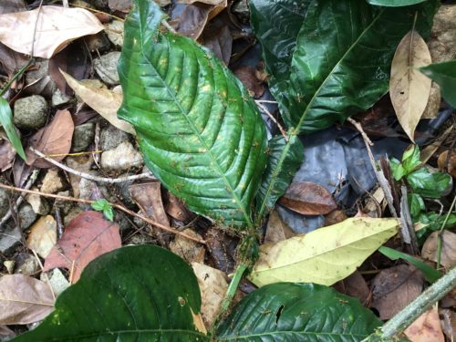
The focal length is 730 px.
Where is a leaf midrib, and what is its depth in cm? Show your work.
Position in the image: (199, 137)
Endpoints: (139, 20), (252, 226)
Size in pixels = √((252 − 139)² + (226 − 20)²) = 235 px
Actual size ≈ 18.0 cm
Distance from the camera = focal length × actual size / size in pixels = 730 × 18.0 / 235 = 55.9 cm
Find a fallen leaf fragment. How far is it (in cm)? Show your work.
Position in the image: (322, 252)
Endpoints: (249, 277), (397, 228)
Size in pixels = √((397 − 249)² + (277 − 228)²) = 156 px
Actual size ≈ 11.8 cm
Distance from the camera = focal length × actual size / size in pixels = 730 × 11.8 / 156 = 55.2 cm
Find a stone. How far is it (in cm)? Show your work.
Position in the image: (121, 158)
Endpoints: (101, 160), (141, 156)
Size in pixels = √((141 − 101)² + (160 − 156)²) = 40 px
Actual size ≈ 3.3 cm
Distance from the camera = focal length × actual size / size in pixels = 730 × 3.3 / 40 = 60.2 cm
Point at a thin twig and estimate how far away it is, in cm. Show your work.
Position in the image: (90, 175)
Endpoints: (30, 149), (152, 177)
Size in pixels = √((152 − 30)² + (177 − 149)²) = 125 px
Actual size ≈ 10.2 cm
Distance from the camera = focal length × actual size / size in pixels = 730 × 10.2 / 125 = 59.6 cm
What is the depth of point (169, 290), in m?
0.499
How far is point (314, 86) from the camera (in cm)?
56.9
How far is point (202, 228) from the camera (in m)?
0.592
